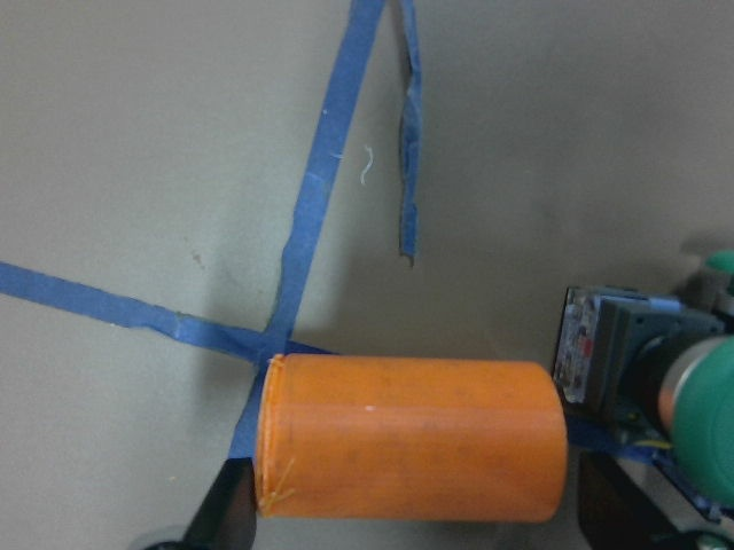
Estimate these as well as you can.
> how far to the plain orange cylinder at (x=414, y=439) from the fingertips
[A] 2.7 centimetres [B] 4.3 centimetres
A
